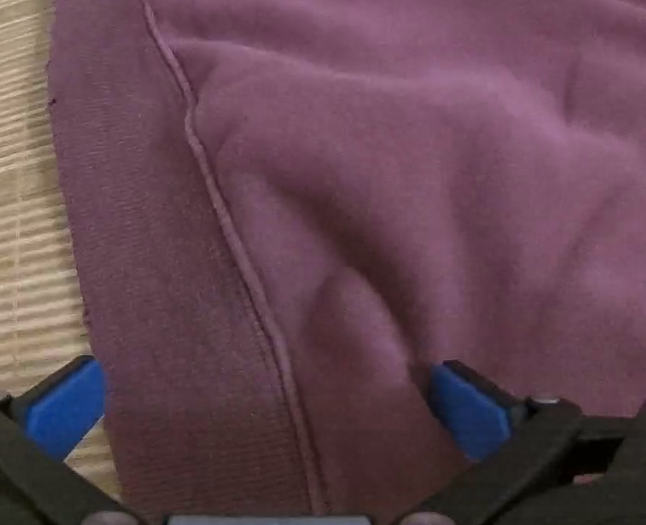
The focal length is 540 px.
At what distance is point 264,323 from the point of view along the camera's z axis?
16.5cm

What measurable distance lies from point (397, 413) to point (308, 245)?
6.0cm

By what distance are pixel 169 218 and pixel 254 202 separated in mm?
30

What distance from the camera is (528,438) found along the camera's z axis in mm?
84

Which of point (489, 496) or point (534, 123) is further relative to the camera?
point (534, 123)

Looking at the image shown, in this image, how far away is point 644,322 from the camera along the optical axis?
0.553ft

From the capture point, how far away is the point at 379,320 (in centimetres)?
16.3

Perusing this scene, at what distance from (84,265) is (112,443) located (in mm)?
64

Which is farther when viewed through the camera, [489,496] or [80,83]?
[80,83]

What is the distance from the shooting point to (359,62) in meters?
0.21

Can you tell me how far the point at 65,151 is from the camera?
0.662ft

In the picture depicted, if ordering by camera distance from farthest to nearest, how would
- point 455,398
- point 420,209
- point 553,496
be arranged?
1. point 420,209
2. point 455,398
3. point 553,496

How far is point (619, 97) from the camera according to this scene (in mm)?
217

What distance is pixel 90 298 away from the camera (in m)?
0.18

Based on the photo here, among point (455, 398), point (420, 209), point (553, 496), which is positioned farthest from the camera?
point (420, 209)

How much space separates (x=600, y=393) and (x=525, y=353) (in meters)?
0.03

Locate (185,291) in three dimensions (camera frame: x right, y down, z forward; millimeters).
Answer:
(-44, 9, 172)

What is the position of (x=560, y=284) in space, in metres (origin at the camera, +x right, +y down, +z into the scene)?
(0.081, 0.008, 0.175)

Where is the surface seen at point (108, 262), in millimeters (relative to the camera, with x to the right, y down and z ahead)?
(-74, 0, 181)

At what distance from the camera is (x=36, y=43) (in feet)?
0.78

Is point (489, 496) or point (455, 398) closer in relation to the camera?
point (489, 496)

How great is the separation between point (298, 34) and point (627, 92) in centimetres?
15.3

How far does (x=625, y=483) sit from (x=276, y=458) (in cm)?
10.5
